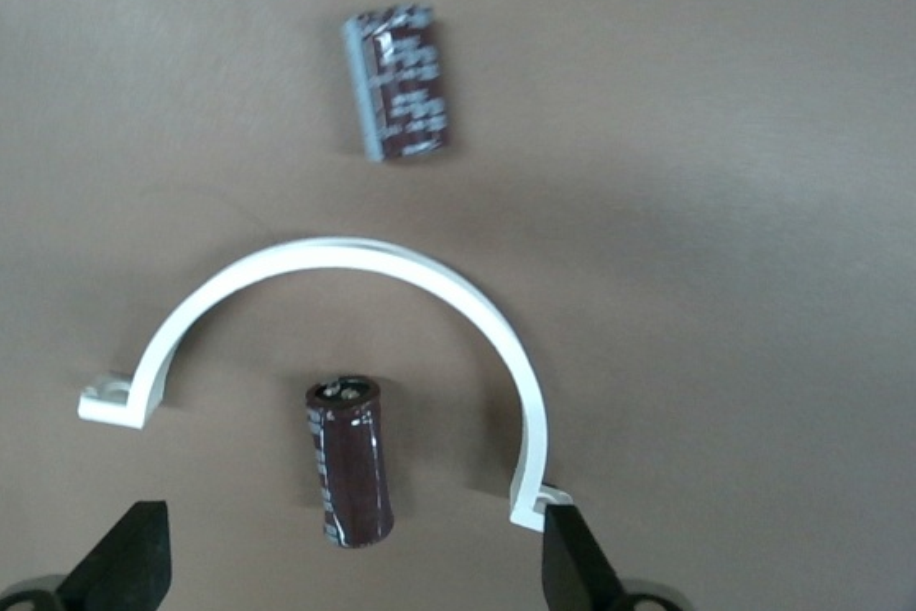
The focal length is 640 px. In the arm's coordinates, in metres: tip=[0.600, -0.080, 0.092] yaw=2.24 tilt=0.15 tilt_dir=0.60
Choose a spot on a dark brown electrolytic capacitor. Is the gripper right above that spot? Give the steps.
Dark brown electrolytic capacitor: at (352, 460)
Where the gripper would land: (370, 415)
Offset right in the picture ≈ -0.007 m
Offset up in the picture ≈ -0.017 m
Picture right, in the arm's axes = (cos(yaw), sin(yaw)) = (cos(2.24), sin(2.24)) = (-0.620, 0.784)
Picture up, in the arm's axes = (-sin(yaw), cos(yaw)) = (-0.784, -0.620)
Move = offset right × picture right + offset up × picture up = -0.007 × (-0.620, 0.784) + (-0.017) × (-0.784, -0.620) = (0.018, 0.005) m
New position = tip + move = (0.600, -0.080) + (0.018, 0.005) = (0.618, -0.075) m
Distance to move = √(0.018² + 0.005²) = 0.019 m
Lined up (within 0.02 m)? 0.019 < 0.02, so yes
